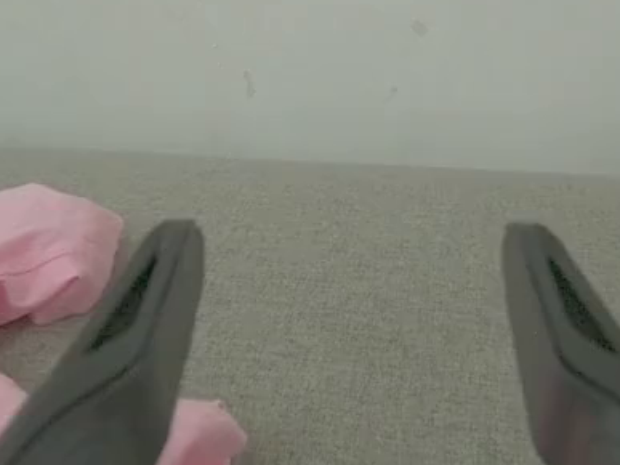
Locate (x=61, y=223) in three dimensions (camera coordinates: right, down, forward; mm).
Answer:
(-100, -4, 329)

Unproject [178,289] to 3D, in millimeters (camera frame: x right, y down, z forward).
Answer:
(-16, 7, 102)

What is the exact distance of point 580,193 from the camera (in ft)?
1.344

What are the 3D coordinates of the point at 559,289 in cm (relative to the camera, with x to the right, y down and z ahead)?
(3.0, 0.7, 9.5)

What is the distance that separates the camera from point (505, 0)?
49.8 centimetres

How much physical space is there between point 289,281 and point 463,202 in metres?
0.111

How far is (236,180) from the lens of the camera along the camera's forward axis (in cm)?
43.1

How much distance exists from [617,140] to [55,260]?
39.4cm

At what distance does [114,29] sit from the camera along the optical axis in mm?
575

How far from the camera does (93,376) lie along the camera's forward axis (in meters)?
0.086

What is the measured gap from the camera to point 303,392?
0.290 meters

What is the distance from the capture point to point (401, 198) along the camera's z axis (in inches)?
16.11

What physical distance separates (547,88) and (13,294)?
14.64 inches

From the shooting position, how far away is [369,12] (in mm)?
524

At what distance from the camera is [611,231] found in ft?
1.227

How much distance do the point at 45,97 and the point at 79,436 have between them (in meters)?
0.589
